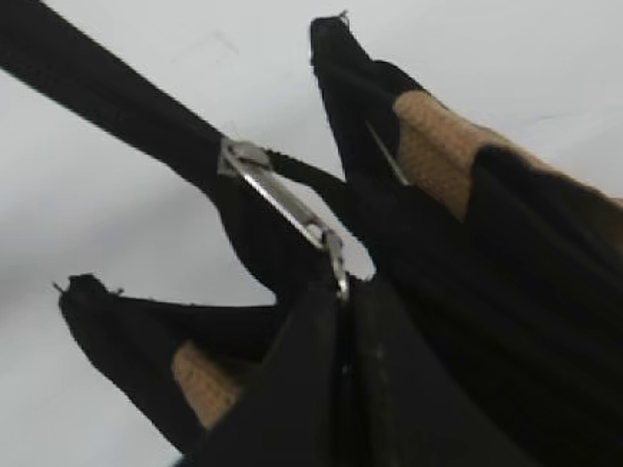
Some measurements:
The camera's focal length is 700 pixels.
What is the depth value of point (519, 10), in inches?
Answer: 15.2 in
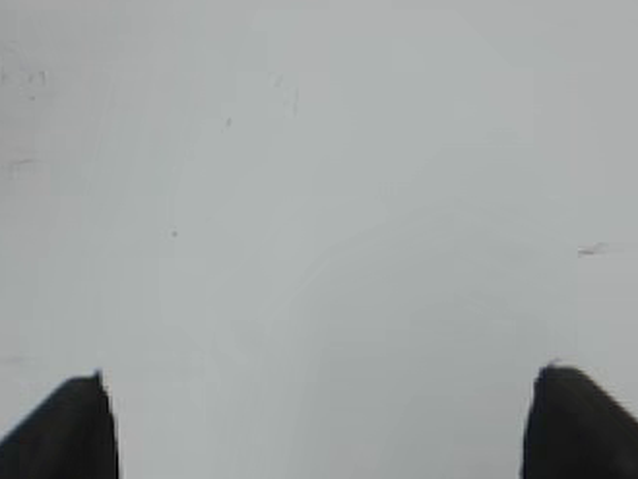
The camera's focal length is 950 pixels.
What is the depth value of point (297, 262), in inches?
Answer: 14.9 in
